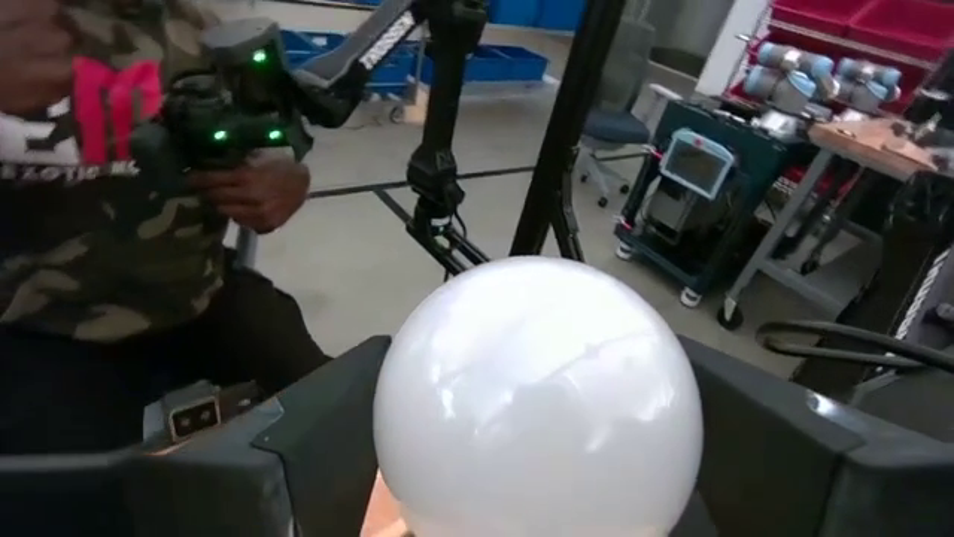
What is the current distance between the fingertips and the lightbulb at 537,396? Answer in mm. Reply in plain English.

Around 34mm to the lightbulb at 537,396.

